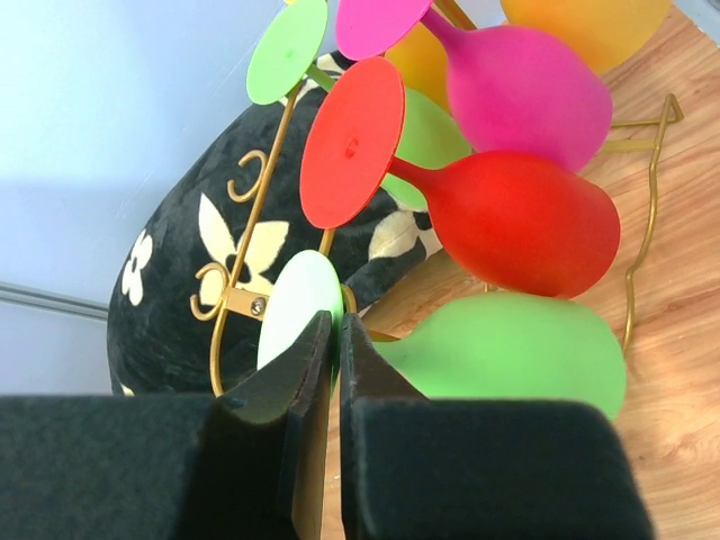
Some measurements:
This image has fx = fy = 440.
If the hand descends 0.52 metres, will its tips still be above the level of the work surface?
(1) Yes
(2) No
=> 2
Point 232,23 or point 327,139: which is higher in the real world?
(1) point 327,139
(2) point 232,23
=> 1
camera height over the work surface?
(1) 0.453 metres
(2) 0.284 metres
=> 1
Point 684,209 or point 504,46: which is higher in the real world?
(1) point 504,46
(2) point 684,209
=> 1
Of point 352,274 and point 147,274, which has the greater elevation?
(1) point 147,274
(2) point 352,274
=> 1
